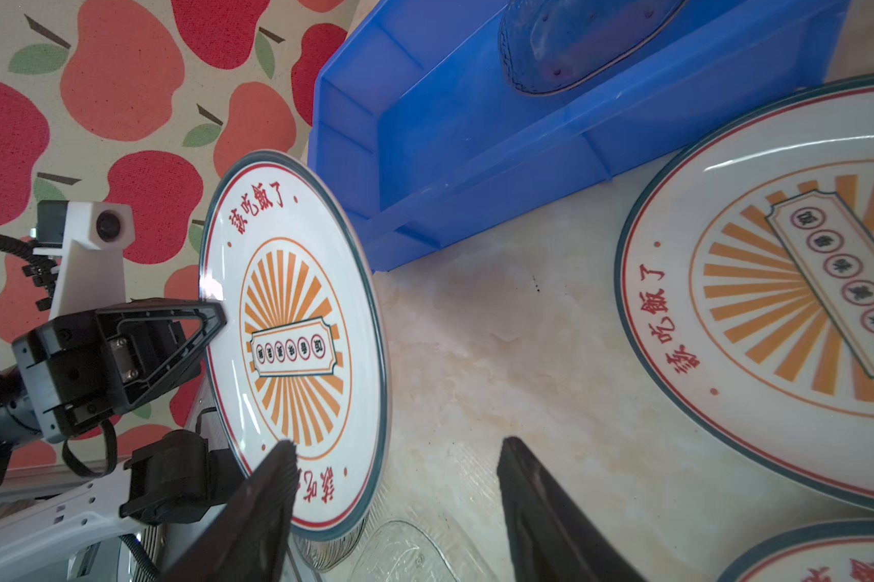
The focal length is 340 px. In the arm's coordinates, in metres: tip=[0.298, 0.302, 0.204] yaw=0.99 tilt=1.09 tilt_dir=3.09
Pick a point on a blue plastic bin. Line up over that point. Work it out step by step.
Blue plastic bin: pixel (440, 153)
Spot straight below the gripper: (597, 432)
Error right in the picture ≈ -0.095 m
Error up in the picture ≈ 0.252 m
Picture right, in the arm's axes = (cos(yaw), sin(yaw)) = (cos(0.99), sin(0.99)) = (0.549, 0.836)
Picture up, in the arm's axes = (-sin(yaw), cos(yaw)) = (-0.836, 0.549)
Move = error right × picture right + error up × picture up = -0.095 × (0.549, 0.836) + 0.252 × (-0.836, 0.549) = (-0.263, 0.059) m
New position = tip + move = (0.298, 0.302) + (-0.263, 0.059) = (0.035, 0.361) m
Length of the move = √((-0.263)² + 0.059²) = 0.270 m
Lined up before moving (within 0.02 m)? 0.270 ≥ 0.02, so no
